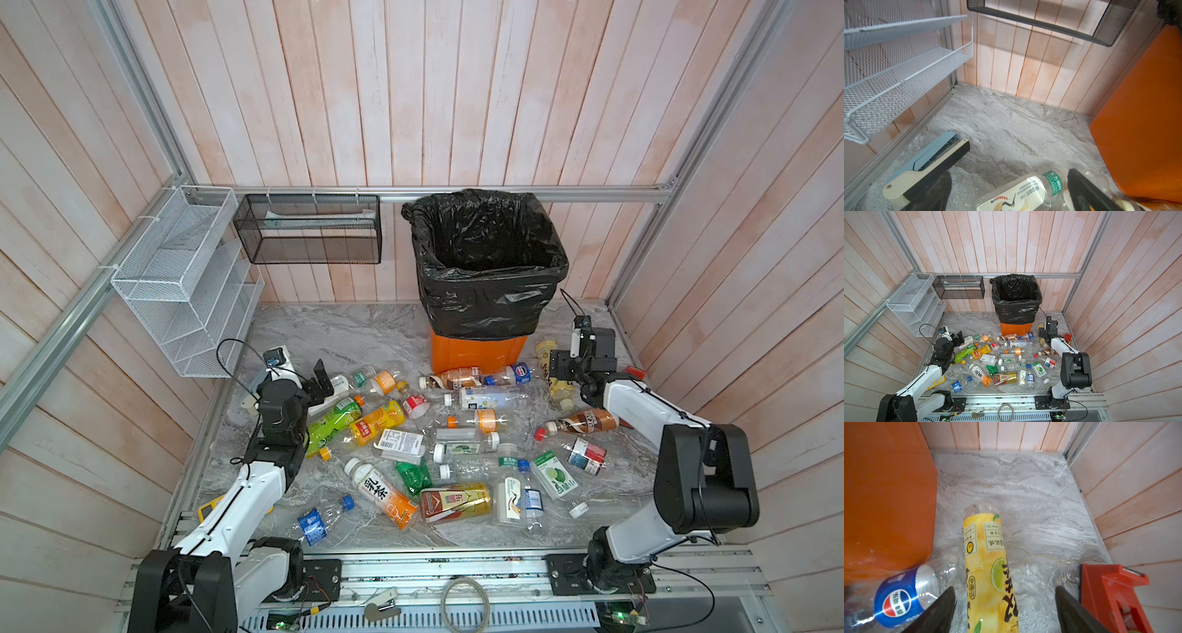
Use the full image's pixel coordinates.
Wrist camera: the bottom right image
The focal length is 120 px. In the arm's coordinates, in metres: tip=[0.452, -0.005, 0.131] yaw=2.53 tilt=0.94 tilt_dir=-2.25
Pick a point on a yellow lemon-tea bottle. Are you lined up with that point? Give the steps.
Yellow lemon-tea bottle: pixel (985, 560)
Going straight down, the gripper lands at: (999, 591)
Gap right in the image ≈ -0.019 m
Gap up in the image ≈ 0.034 m
Image right, in the arm's axes = (cos(yaw), sin(yaw)) = (cos(2.53), sin(2.53)) = (-0.819, 0.574)
Image up, in the arm's axes = (-sin(yaw), cos(yaw)) = (-0.574, -0.819)
Move = gap right · image right + gap up · image up = -0.019 · (-0.819, 0.574) + 0.034 · (-0.574, -0.819) = (-0.004, -0.039) m
New position = tip + move = (0.452, -0.005) + (-0.004, -0.039) = (0.448, -0.044) m
Length of the move = √((-0.004)² + (-0.039)²) = 0.039 m
Lined up (within 0.02 m)? 0.039 ≥ 0.02, so no
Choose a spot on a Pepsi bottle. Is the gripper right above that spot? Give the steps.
Pepsi bottle: pixel (898, 602)
Going straight down, the gripper lands at: (999, 591)
Gap right in the image ≈ -0.108 m
Gap up in the image ≈ -0.008 m
Image right, in the arm's axes = (cos(yaw), sin(yaw)) = (cos(2.53), sin(2.53)) = (-0.819, 0.574)
Image up, in the arm's axes = (-sin(yaw), cos(yaw)) = (-0.574, -0.819)
Move = gap right · image right + gap up · image up = -0.108 · (-0.819, 0.574) + (-0.008) · (-0.574, -0.819) = (0.093, -0.055) m
New position = tip + move = (0.452, -0.005) + (0.093, -0.055) = (0.545, -0.060) m
Length of the move = √(0.093² + (-0.055)²) = 0.108 m
Lined up (within 0.02 m)? 0.108 ≥ 0.02, so no
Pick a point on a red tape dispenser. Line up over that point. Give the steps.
Red tape dispenser: pixel (1109, 595)
Going straight down, the gripper lands at: (999, 591)
Gap right in the image ≈ 0.151 m
Gap up in the image ≈ -0.006 m
Image right, in the arm's axes = (cos(yaw), sin(yaw)) = (cos(2.53), sin(2.53)) = (-0.819, 0.574)
Image up, in the arm's axes = (-sin(yaw), cos(yaw)) = (-0.574, -0.819)
Move = gap right · image right + gap up · image up = 0.151 · (-0.819, 0.574) + (-0.006) · (-0.574, -0.819) = (-0.120, 0.092) m
New position = tip + move = (0.452, -0.005) + (-0.120, 0.092) = (0.332, 0.087) m
Length of the move = √((-0.120)² + 0.092²) = 0.151 m
Lined up to begin with (within 0.02 m)? 0.151 ≥ 0.02, so no
